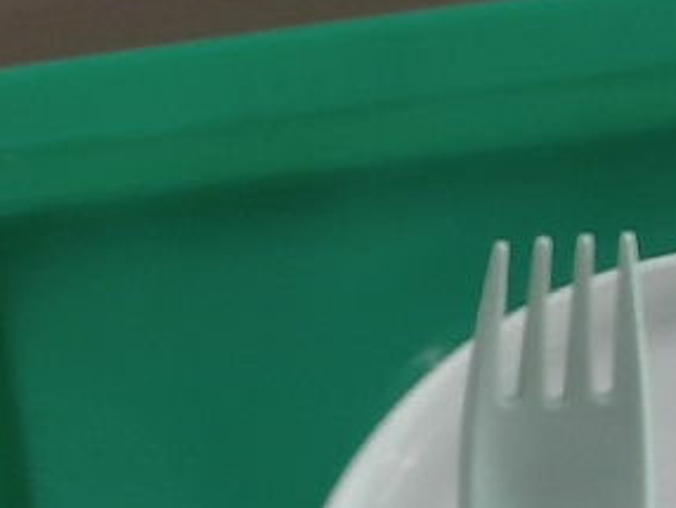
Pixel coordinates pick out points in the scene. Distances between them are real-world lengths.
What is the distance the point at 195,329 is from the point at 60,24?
0.223 ft

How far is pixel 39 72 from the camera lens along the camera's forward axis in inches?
7.95

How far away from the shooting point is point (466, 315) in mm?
224

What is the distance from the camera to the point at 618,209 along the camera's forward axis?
21.7 centimetres

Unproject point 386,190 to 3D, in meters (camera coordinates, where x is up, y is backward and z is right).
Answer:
(0.013, -0.223, 0.010)

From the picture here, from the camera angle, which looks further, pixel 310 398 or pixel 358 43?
pixel 310 398

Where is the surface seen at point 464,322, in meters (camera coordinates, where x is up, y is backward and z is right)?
(-0.014, -0.225, 0.026)

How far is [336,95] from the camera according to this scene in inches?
7.68

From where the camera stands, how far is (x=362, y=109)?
200 mm

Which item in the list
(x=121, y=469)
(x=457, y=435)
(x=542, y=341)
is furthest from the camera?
(x=121, y=469)

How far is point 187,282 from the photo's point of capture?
0.760 ft

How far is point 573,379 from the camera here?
15.7 centimetres

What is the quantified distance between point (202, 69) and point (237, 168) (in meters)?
0.032

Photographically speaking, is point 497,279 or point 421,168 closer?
point 497,279

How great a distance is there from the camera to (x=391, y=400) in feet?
0.750

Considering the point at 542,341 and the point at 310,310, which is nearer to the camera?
the point at 542,341

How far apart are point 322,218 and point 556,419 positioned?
0.085 metres

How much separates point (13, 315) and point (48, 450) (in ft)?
0.095

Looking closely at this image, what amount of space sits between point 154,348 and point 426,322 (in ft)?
0.184

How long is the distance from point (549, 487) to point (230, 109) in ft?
0.297

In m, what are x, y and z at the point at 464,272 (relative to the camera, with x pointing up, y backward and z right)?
(-0.004, -0.223, 0.026)

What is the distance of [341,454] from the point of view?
0.760 ft

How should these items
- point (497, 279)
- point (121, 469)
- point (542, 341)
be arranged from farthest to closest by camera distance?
1. point (121, 469)
2. point (497, 279)
3. point (542, 341)
